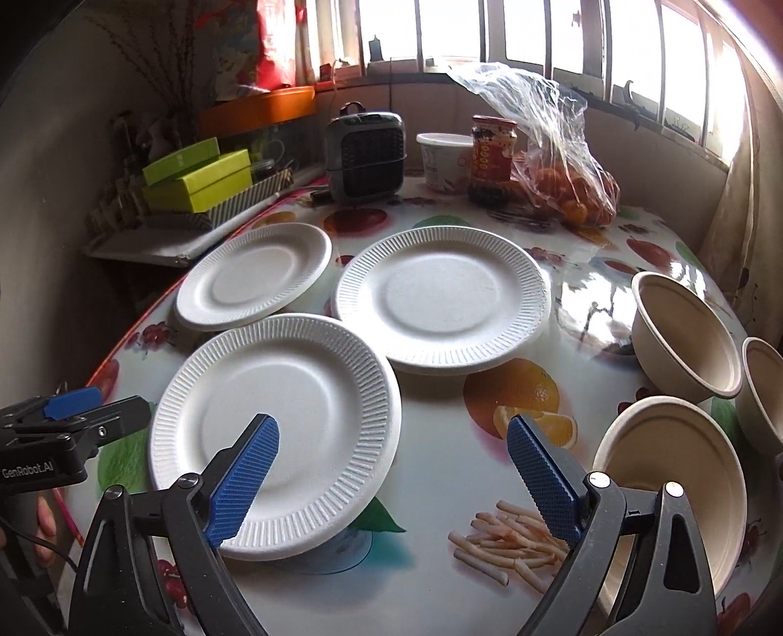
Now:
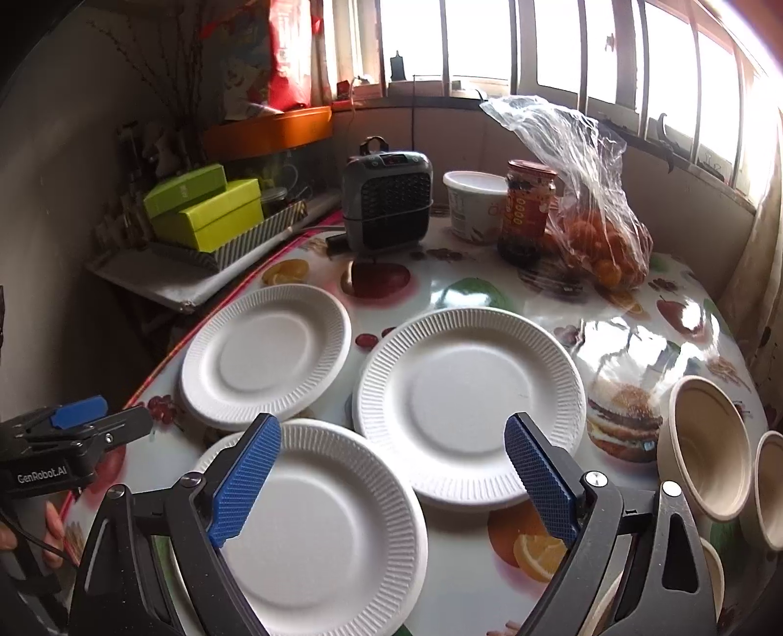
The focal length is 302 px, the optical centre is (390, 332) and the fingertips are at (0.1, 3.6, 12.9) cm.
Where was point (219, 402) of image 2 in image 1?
[211, 314]
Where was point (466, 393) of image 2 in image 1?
[437, 288]
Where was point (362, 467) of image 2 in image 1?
[338, 344]
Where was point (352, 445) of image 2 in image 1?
[330, 327]
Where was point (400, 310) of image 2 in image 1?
[377, 237]
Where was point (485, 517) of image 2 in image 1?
[461, 386]
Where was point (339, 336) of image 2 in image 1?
[320, 253]
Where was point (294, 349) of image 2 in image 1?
[280, 268]
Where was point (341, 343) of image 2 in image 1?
[322, 257]
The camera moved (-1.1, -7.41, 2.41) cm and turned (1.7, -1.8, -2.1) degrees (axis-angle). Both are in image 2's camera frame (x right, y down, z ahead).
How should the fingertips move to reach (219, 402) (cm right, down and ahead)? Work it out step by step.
Same point in image 1: (211, 314)
Lens distortion: too large to triangulate
Estimated depth ≈ 22.0 cm
Right of the camera ≈ -14.4 cm
Down from the camera ≈ 5.9 cm
From the fingertips = (right, down, depth) - fingertips = (-14.4, 5.9, 22.0) - (0.1, 3.6, 12.9) = (-14.5, 2.3, 9.1) cm
If I closed now, would that point be between the fingertips? no
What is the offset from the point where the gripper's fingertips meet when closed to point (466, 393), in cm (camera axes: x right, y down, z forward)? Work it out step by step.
Same point in image 1: (437, 288)
Lens distortion: small
With the camera's turn undone = (437, 288) rotated by (-1.7, 1.8, 2.1) degrees = (448, 299)
Shift in y = 299 - 393 = -94 px
Pixels from centre = 299 - 332 = -33 px
Depth = (focal length * move down - pixels from centre * move ahead) / shift = (302 * (-7.41) - (-33) * 2.41) / (-94) = (-2237.82 - (-79.53)) / (-94) = -2158.29 / (-94) = 23.0 cm
Right of the camera ≈ 6.0 cm
Down from the camera ≈ 4.8 cm
From the fingertips = (right, down, depth) - fingertips = (6.0, 4.8, 23.0) - (0.1, 3.6, 12.9) = (5.9, 1.2, 10.1) cm
If I closed now, would that point be between the fingertips? no
